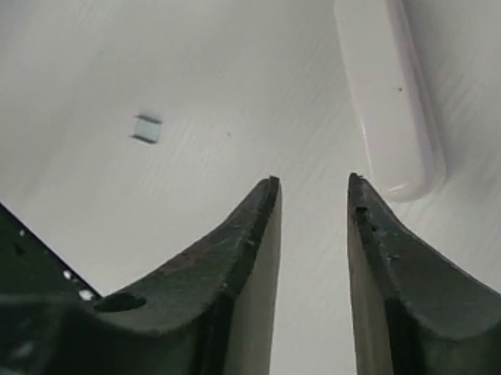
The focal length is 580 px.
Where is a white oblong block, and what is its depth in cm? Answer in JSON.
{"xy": [407, 169], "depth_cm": 24.6}
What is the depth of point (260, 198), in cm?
12.5
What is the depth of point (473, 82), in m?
0.282
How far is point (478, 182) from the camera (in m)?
0.282
